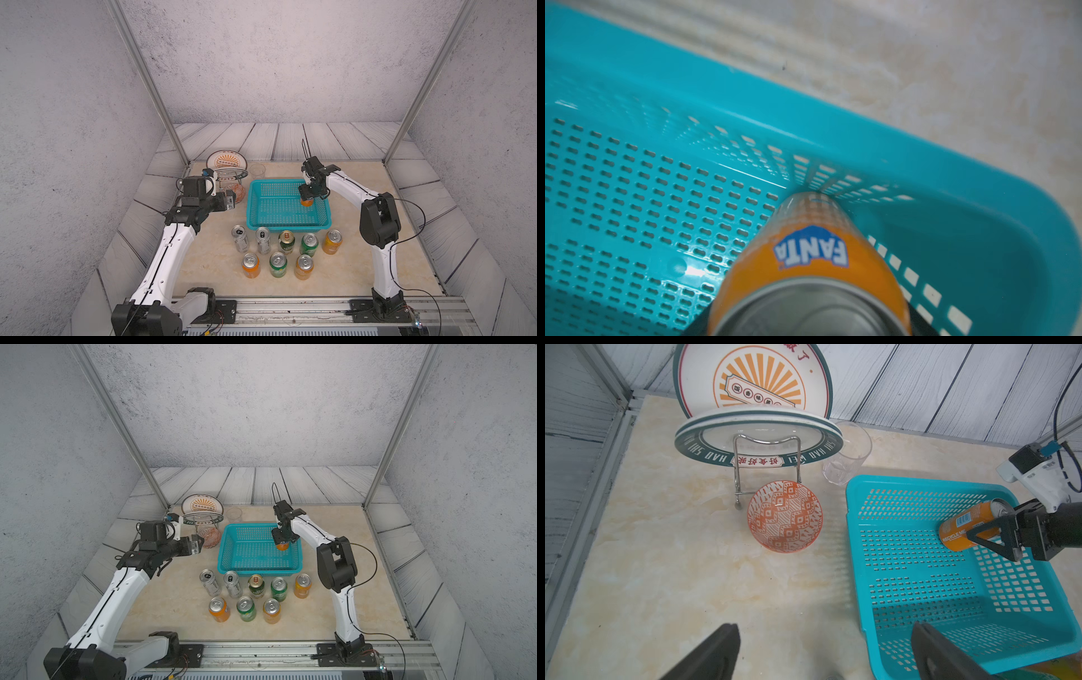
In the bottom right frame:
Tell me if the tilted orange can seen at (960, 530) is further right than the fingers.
yes
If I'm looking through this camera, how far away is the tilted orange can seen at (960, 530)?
0.355 m
